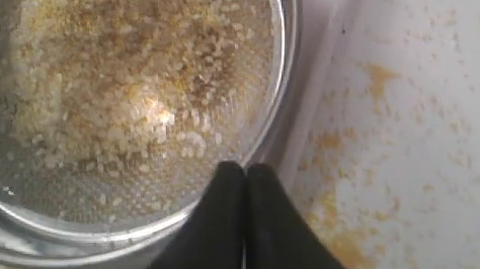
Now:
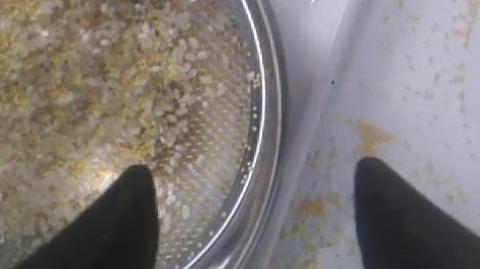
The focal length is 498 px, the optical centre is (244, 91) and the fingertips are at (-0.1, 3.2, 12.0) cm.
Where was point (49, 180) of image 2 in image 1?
[107, 101]
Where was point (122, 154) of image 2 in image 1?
[166, 87]
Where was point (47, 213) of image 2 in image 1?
[101, 136]
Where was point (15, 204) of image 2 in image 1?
[77, 124]
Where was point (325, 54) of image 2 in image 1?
[335, 3]
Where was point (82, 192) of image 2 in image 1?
[133, 117]
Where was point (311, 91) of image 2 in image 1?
[324, 36]
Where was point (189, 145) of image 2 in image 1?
[223, 81]
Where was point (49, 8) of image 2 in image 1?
out of view
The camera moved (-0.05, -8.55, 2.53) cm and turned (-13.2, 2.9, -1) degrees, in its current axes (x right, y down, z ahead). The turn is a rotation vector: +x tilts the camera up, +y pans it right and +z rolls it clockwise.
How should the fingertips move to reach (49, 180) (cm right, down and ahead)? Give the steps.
Match in image 1: (107, 101)
Lens distortion: small
Without the rotation = (107, 101) rotated by (13.2, -2.9, 1) degrees = (77, -19)
Shift in y = -19 − 180 = -199 px
Pixels from centre = -19 − 91 = -110 px
Depth = (focal length × move down − pixels from centre × move ahead) ÷ shift = (498 × (-8.55) − (-110) × 2.53) ÷ (-199) = (-4257.9 − (-278.3)) ÷ (-199) = -3979.6 ÷ (-199) = 20.0 cm
Right of the camera = (x − centre x) × depth ÷ focal length = (49 − 244) × 20.0 ÷ 498 = -7.8 cm
Down from the camera = (y − centre y) × depth ÷ focal length = (180 − 91) × 20.0 ÷ 498 = 3.6 cm
Offset = (right, down, depth) − fingertips = (-7.8, 3.6, 20.0) − (-0.1, 3.2, 12.0) = (-7.7, 0.4, 8.0) cm
Between the fingers? no
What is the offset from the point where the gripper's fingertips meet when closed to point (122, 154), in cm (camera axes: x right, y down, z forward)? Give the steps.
Match in image 1: (166, 87)
Lens distortion: small
Without the rotation = (166, 87) rotated by (13.2, -2.9, 1) degrees = (138, -32)
Shift in y = -32 − 154 = -186 px
Pixels from centre = -32 − 91 = -123 px
Depth = (focal length × move down − pixels from centre × move ahead) ÷ shift = (498 × (-8.55) − (-123) × 2.53) ÷ (-186) = (-4257.9 − (-311.19)) ÷ (-186) = -3946.71 ÷ (-186) = 21.2 cm
Right of the camera = (x − centre x) × depth ÷ focal length = (122 − 244) × 21.2 ÷ 498 = -5.2 cm
Down from the camera = (y − centre y) × depth ÷ focal length = (154 − 91) × 21.2 ÷ 498 = 2.7 cm
Offset = (right, down, depth) − fingertips = (-5.2, 2.7, 21.2) − (-0.1, 3.2, 12.0) = (-5.1, -0.5, 9.2) cm
Between the fingers? no
